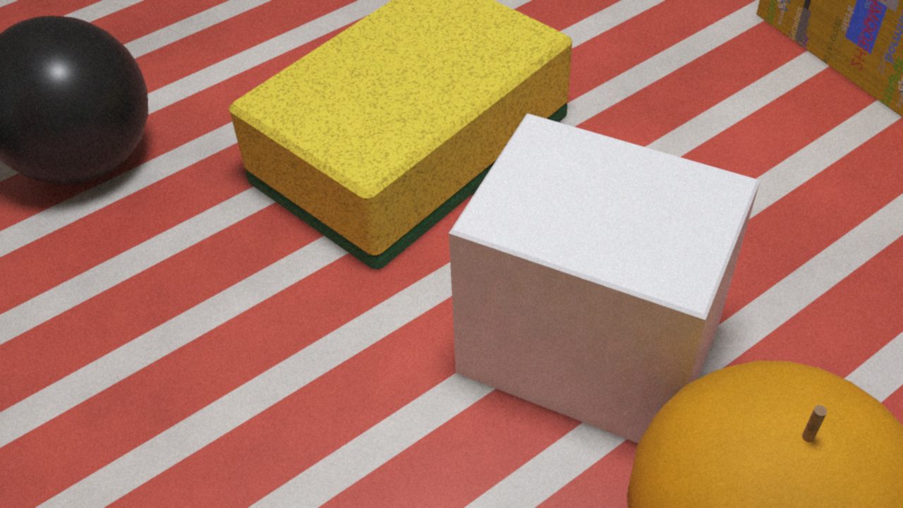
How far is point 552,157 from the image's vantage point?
0.26 metres

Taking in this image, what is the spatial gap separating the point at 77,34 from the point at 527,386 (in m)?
0.18

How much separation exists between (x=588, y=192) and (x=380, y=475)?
9.6cm

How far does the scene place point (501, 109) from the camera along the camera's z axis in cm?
32.2

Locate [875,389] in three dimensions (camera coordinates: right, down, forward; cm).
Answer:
(12.2, 3.9, 27.9)

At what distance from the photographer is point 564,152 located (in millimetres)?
258

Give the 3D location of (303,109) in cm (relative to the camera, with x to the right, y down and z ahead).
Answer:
(-4.8, -4.7, 31.4)

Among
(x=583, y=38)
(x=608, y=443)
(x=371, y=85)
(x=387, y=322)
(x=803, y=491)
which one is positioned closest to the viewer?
(x=803, y=491)

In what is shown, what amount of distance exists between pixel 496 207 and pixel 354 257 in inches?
3.41

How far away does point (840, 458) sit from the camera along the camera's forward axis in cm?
19.7

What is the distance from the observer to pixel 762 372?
217 mm

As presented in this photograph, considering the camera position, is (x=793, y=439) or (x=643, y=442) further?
(x=643, y=442)

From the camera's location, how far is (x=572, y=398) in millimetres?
268

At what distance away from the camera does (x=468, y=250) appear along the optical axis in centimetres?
24.2

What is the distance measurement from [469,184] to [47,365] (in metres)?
0.15

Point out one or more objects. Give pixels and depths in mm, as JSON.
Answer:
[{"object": "ball", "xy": [68, 100], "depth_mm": 307}]

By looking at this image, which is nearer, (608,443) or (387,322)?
(608,443)

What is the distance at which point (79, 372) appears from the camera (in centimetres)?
29.2
